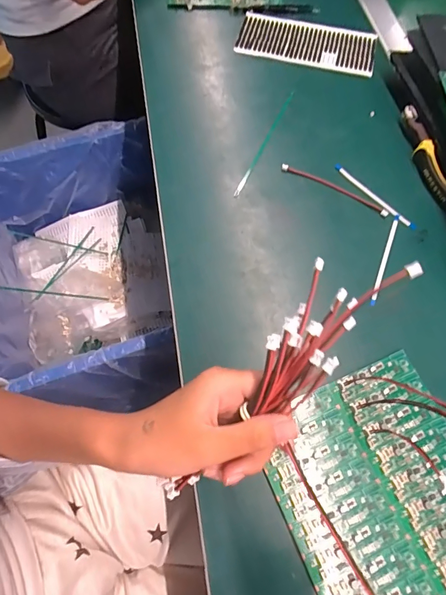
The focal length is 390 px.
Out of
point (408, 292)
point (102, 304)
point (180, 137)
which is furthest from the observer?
point (102, 304)

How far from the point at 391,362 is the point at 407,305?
70 millimetres

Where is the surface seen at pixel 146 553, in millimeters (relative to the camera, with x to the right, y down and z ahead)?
(-85, 286, 432)

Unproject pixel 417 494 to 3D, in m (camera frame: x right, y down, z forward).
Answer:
(0.162, 0.164, 0.321)

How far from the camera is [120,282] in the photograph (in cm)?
73.4

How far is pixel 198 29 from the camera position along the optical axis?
0.553 m

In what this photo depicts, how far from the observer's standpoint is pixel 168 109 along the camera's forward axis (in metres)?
0.480

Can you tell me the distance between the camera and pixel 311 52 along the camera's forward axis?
21.23 inches

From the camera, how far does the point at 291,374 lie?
229mm

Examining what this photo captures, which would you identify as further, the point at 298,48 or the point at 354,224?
the point at 298,48

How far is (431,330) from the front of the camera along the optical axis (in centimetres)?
39.0

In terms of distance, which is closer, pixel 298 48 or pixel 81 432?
pixel 81 432

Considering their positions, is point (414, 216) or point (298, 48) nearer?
point (414, 216)

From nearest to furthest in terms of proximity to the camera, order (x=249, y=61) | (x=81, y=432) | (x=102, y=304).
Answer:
(x=81, y=432) → (x=249, y=61) → (x=102, y=304)

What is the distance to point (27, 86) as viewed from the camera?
75.9 centimetres

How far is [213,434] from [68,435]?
104mm

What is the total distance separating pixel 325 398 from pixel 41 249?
612mm

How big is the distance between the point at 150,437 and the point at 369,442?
0.209 meters

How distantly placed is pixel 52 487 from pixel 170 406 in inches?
10.31

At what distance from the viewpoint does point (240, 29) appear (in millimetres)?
550

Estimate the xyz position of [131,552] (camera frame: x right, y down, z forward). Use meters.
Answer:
(-0.100, 0.279, 0.423)

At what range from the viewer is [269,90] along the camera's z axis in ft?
1.677

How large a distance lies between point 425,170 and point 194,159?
269 mm
